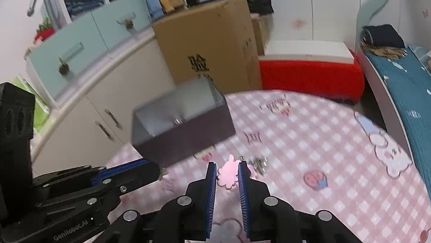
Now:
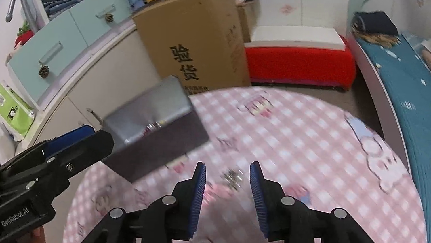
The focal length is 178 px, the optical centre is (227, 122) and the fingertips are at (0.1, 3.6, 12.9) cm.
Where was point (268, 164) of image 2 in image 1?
[289, 153]
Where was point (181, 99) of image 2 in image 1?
[208, 98]
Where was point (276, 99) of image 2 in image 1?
[294, 100]
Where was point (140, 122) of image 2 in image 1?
[168, 118]
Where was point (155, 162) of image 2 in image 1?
[183, 153]
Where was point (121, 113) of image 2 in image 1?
[149, 108]
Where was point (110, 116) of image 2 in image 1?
[139, 110]
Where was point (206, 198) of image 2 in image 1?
[233, 182]
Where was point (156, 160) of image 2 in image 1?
[184, 151]
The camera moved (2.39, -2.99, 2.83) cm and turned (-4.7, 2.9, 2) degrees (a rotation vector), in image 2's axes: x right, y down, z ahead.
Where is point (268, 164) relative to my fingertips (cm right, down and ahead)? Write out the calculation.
Match in image 1: (289, 153)
Lens distortion: small
Without the rotation = (289, 153) rotated by (4.7, -2.9, -2) degrees = (279, 136)
Parallax in y = 136 − 164 = -28 px
Pixels from centre = 136 − 122 = 14 px
Depth = (focal length × move down − pixels from centre × move ahead) ÷ parallax = (178 × (-2.99) − 14 × 2.83) ÷ (-28) = (-532.22 − 39.62) ÷ (-28) = -571.84 ÷ (-28) = 20.4 cm
Right of the camera = (x − centre x) × depth ÷ focal length = (268 − 227) × 20.4 ÷ 178 = 4.7 cm
Down from the camera = (y − centre y) × depth ÷ focal length = (164 − 122) × 20.4 ÷ 178 = 4.8 cm
From the fingertips = (right, down, depth) − fingertips = (4.7, 4.8, 20.4) − (0.1, 3.6, 12.9) = (4.6, 1.2, 7.5) cm
Is that point where the fingertips would close? no
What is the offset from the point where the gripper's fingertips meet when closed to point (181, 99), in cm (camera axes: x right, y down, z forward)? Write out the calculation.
Match in image 1: (208, 98)
Lens distortion: too large to triangulate
Depth ≈ 29.1 cm
Right of the camera ≈ -7.7 cm
Down from the camera ≈ -3.8 cm
From the fingertips = (right, down, depth) − fingertips = (-7.7, -3.8, 29.1) − (0.1, 3.6, 12.9) = (-7.8, -7.4, 16.2) cm
Is that point where the fingertips would close? no
